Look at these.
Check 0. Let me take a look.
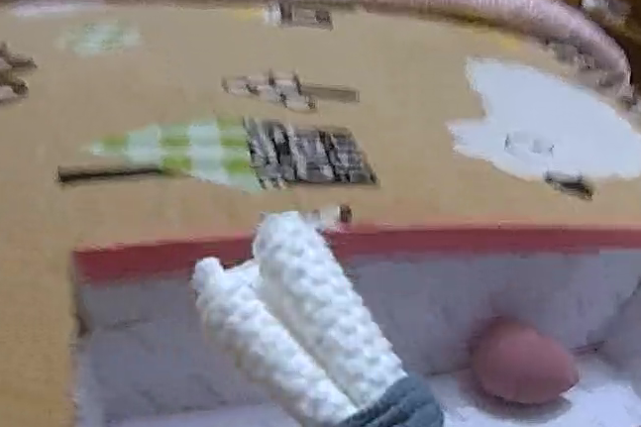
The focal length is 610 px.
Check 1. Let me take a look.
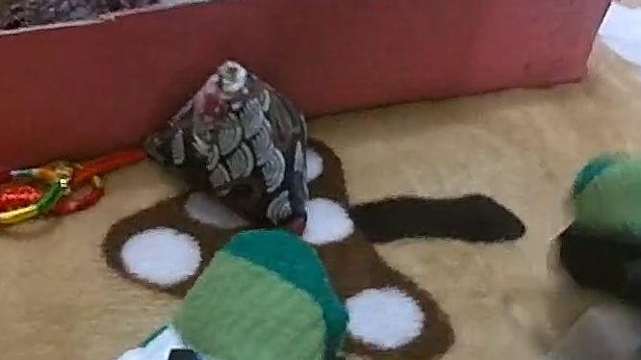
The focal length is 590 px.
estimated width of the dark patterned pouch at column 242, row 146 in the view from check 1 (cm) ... 4.3
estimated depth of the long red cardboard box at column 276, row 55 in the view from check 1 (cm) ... 17.6
